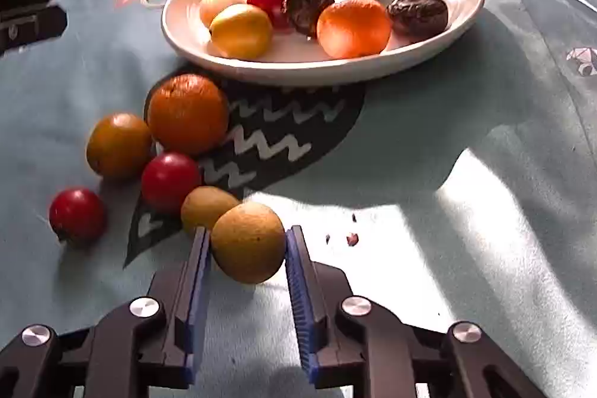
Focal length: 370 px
- Which side of the image has the orange @ 188,112 in it, left or right?
[A] left
[B] right
- [A] left
- Suppose a fan blew on the orange @ 188,112 from the side that faces away from the centre of the picture. Which way would it get pushed, right or left?
[A] right
[B] left
- [A] right
- Cutting away the image from the bottom up, is the orange @ 188,112 gone before the small red fruit @ 171,173?
[A] yes
[B] no
- [B] no
